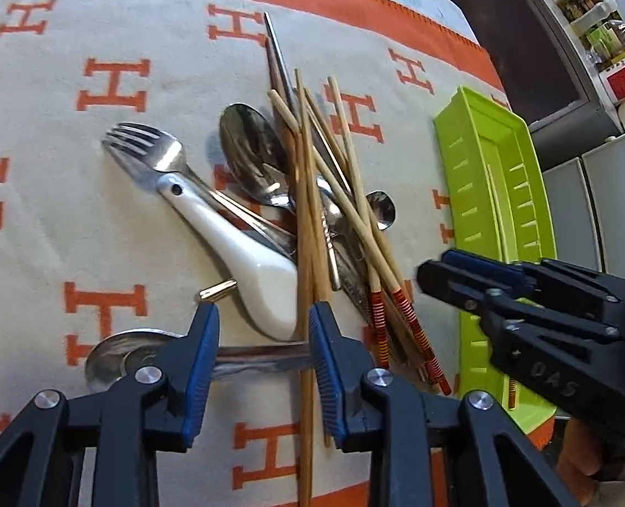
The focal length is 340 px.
- Is the spot at pixel <513, 289> nearer the camera than the spot at pixel <290, 115>, or is it the reverse?
- The spot at pixel <513, 289>.
- So how far away from us is the spot at pixel <153, 68> in this picture?
- 181 millimetres.
- How far from the camera would you say the spot at pixel <391, 179> is?
- 247 millimetres.
- Estimate the distance between the camera and the spot at pixel <0, 34>.
- 129 millimetres.
- What is the distance between the camera and the spot at pixel <94, 39>?
- 164 millimetres.
- From this vantage point, how far off is the spot at pixel <516, 116>?
- 288 millimetres.
